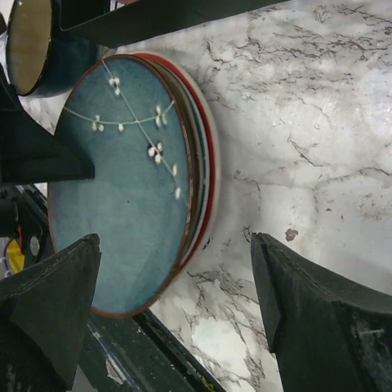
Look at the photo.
Camera distance of the spot at pixel [214, 240], in mm? -> Roughly 259 mm.
I need to know which is nearer the camera, the teal-blue plate near [127, 188] or the dark bowl near [31, 41]. -> The teal-blue plate.
From where the camera sits, does the spot at pixel [322, 294] lie nearer than the spot at pixel [141, 256]? -> Yep.
Say which is nearer to the lens: the spot at pixel [340, 242] or the spot at pixel [22, 332]. -> The spot at pixel [22, 332].
distance the dark bowl near [31, 41] and the teal-blue plate near [127, 188]
[mm] -> Roughly 218 mm.
What is the depth value of the spot at pixel [232, 207], in mm? -> Roughly 247 mm.
What's the distance from my viewpoint to the spot at pixel [7, 292], in mm? -> Roughly 80 mm.
What's the distance between the spot at pixel [322, 294] and the spot at pixel [7, 292], in mm? -> Roughly 78 mm.
